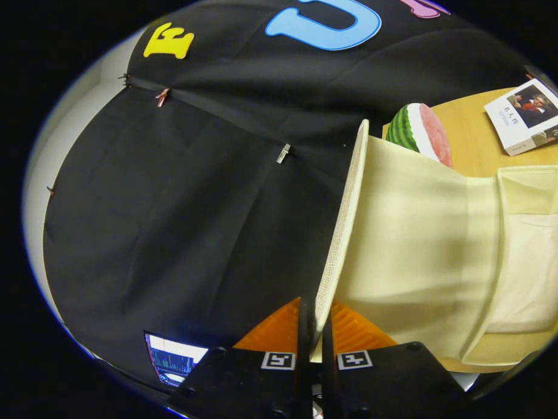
> Please report the distance between the lens and the wooden table seen at (475, 144).
11 in
> From where the camera sits, does the spot at pixel (285, 100) lie nearer than the watermelon-slice toy seen at (420, 131)? Write 1 for yes and 0 for no.
0
> Which is closer to the camera if you compare the spot at pixel (179, 179) and the spot at pixel (348, 90)?
The spot at pixel (348, 90)
> From this vantage point, how far off is the spot at pixel (182, 97)?
29 in
